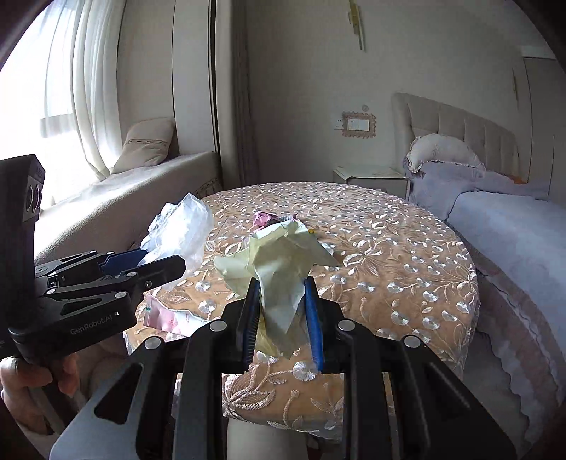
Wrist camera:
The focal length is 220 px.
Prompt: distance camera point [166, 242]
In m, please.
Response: 0.15 meters.

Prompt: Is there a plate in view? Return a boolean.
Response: False

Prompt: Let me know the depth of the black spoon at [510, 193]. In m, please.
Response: Black spoon not found.

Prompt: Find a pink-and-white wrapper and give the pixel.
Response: [170, 318]

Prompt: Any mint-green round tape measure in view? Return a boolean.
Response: False

